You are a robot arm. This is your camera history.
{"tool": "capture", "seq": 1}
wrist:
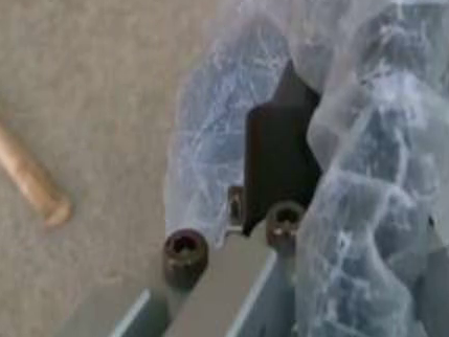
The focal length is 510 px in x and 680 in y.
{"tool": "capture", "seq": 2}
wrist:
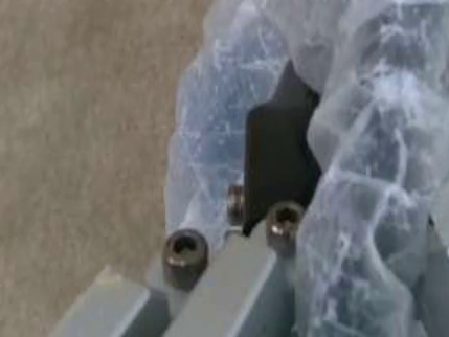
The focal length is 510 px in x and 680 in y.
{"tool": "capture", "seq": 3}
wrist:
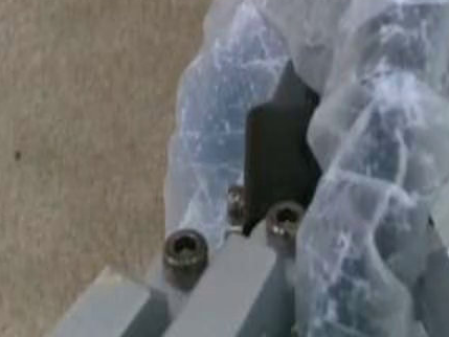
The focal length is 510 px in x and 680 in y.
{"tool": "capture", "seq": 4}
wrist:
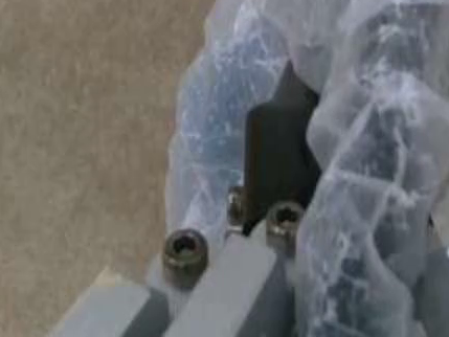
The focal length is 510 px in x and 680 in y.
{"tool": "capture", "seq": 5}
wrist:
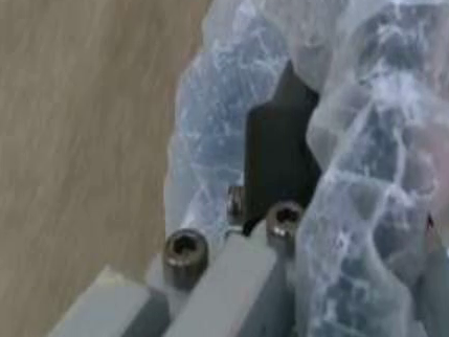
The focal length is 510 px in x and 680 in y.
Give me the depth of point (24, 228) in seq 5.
around 38.7 centimetres

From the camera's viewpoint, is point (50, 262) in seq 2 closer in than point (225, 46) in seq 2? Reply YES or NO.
NO

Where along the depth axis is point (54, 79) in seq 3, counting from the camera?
around 40.9 centimetres

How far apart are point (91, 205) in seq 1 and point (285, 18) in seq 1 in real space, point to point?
around 27.3 centimetres

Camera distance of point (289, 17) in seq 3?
around 13.8 centimetres

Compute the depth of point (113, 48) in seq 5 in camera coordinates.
around 39.8 centimetres

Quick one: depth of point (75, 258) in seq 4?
around 38.4 centimetres

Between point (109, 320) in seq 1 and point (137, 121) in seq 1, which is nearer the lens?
point (109, 320) in seq 1

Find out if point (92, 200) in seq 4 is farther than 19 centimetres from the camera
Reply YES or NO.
YES

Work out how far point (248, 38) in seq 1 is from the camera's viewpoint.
around 15.5 centimetres

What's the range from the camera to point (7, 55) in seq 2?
around 42.6 centimetres

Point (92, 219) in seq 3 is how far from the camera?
around 39.5 centimetres

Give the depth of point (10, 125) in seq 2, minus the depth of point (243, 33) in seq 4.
27.2 centimetres

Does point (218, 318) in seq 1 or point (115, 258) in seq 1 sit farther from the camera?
point (115, 258) in seq 1

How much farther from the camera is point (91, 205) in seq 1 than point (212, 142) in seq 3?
23.8 centimetres

